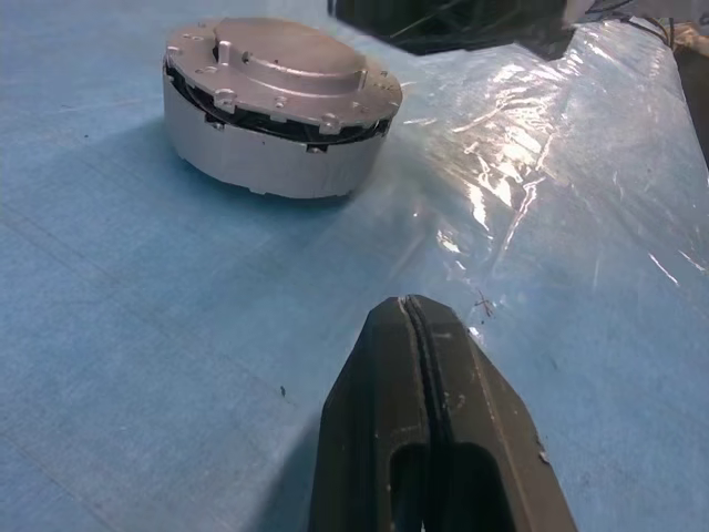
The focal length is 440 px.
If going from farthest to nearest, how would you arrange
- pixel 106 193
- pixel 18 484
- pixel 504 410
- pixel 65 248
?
1. pixel 106 193
2. pixel 65 248
3. pixel 18 484
4. pixel 504 410

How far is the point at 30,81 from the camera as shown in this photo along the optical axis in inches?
7.49

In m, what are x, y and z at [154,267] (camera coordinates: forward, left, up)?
(0.138, 0.063, 0.001)

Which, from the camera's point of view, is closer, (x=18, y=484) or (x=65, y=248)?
(x=18, y=484)

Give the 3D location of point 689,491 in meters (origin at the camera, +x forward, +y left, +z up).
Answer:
(0.137, -0.106, -0.070)

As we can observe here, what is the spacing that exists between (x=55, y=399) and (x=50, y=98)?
14.6cm

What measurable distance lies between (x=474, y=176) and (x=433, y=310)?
0.177 metres

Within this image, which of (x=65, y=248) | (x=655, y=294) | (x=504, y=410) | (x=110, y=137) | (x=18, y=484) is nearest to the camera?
(x=504, y=410)

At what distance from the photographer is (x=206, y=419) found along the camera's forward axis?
11.0 cm

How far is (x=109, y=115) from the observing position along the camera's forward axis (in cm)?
18.7

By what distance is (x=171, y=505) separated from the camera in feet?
0.314

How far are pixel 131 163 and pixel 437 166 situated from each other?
14.7cm

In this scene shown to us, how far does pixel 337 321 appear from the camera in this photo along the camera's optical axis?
0.144 m

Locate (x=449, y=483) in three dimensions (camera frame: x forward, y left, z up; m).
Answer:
(0.061, -0.013, -0.030)

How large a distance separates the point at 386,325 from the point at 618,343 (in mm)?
149

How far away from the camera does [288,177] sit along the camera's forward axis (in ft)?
0.517

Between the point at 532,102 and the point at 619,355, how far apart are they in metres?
0.243

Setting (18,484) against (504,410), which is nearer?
(504,410)

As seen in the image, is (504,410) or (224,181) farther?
(224,181)

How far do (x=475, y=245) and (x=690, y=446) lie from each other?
10.6cm

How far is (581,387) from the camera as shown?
15.7 centimetres

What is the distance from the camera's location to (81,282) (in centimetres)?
12.7

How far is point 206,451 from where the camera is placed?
10.5 centimetres
